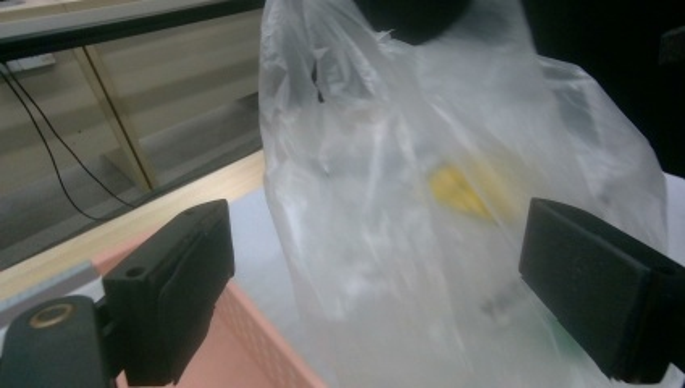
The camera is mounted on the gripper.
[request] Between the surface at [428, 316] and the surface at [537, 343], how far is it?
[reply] 88 mm.
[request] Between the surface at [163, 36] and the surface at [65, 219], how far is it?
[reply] 814 mm.
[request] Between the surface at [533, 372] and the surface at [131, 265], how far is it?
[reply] 304 mm.
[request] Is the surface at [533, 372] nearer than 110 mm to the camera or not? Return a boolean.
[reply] False
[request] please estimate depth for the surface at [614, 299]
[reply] 68 mm.
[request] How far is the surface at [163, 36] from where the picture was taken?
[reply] 1312 mm.
